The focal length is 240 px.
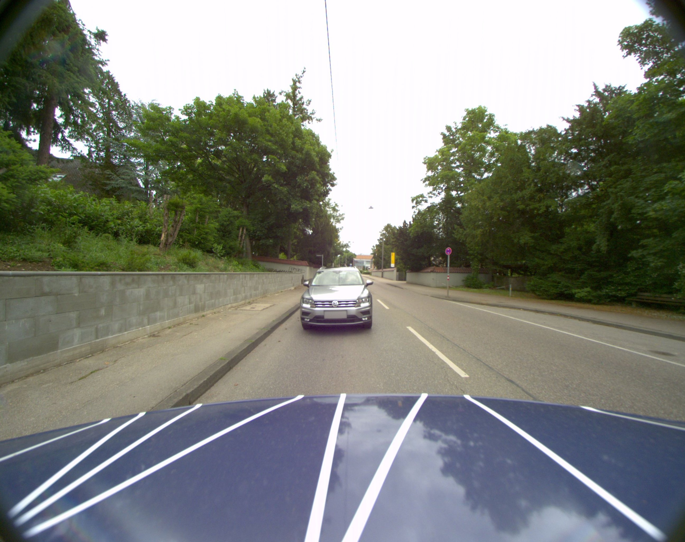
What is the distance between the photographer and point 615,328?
24.3 feet

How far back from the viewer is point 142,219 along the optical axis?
9226 mm

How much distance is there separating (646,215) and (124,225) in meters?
18.5

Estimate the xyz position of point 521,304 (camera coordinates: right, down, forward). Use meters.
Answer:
(9.21, 1.58, 12.48)

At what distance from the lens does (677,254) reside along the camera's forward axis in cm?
976

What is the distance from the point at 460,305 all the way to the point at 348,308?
8852 millimetres

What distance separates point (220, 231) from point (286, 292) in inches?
210

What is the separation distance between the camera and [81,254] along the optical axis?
18.8 ft

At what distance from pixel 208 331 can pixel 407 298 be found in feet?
36.7

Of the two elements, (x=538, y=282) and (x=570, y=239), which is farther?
(x=538, y=282)

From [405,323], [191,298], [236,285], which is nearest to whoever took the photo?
[191,298]

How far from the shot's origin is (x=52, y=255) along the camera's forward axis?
4.84 m

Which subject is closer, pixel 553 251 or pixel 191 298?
pixel 191 298

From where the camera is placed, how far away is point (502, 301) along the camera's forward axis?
1352 cm

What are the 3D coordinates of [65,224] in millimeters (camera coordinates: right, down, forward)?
(-7217, -1263, 6242)

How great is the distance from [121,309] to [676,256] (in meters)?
18.3

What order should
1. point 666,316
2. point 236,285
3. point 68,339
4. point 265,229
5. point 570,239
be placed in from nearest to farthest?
point 68,339 → point 236,285 → point 666,316 → point 570,239 → point 265,229

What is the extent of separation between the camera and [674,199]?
645 centimetres

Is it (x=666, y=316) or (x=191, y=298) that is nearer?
(x=191, y=298)

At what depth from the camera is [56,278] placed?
4.36 m

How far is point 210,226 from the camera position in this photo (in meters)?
11.3

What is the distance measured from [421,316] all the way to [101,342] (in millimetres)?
8052

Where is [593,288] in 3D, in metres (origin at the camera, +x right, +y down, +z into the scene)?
(12.37, 0.75, 11.90)
